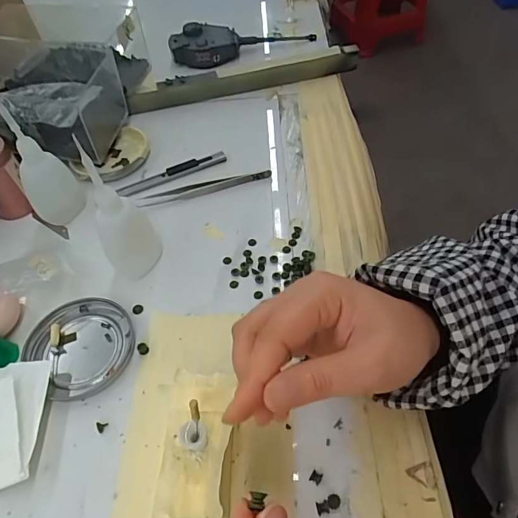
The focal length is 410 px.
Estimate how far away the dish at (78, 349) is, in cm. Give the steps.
Edges: (49, 396), (134, 329)
Actual size across the line of sight ≈ 8.1 cm
Size in the image = √((134 − 49)² + (396 − 329)²) = 108 px
Depth = focal length × actual size ÷ size in the image = 410 × 8.1 ÷ 108 = 30.8 cm
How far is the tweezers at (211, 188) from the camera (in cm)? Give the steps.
Edges: (137, 203), (271, 173)
Actual size across the line of sight ≈ 13.3 cm
Size in the image = √((271 − 137)² + (203 − 173)²) = 137 px
Depth = focal length × actual size ÷ size in the image = 410 × 13.3 ÷ 137 = 39.8 cm
